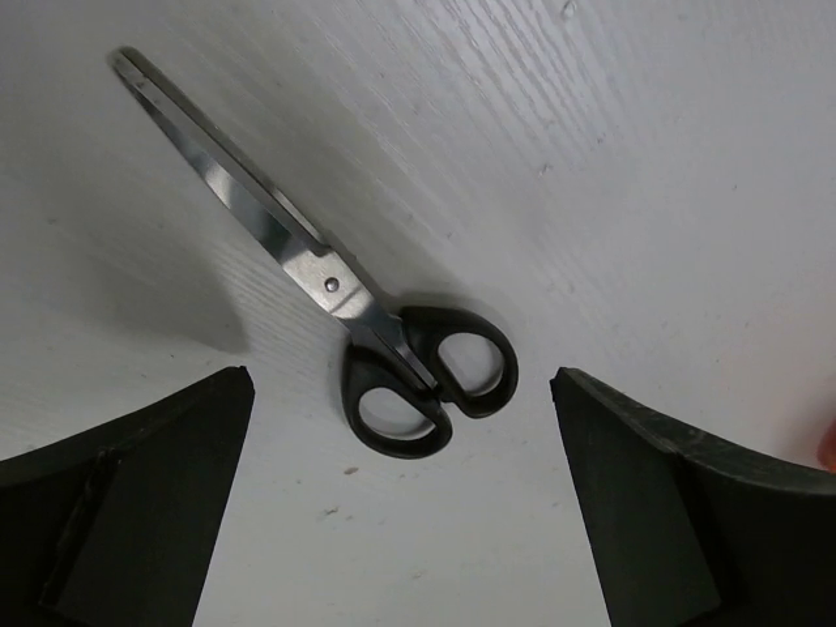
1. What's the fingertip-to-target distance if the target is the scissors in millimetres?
21 mm
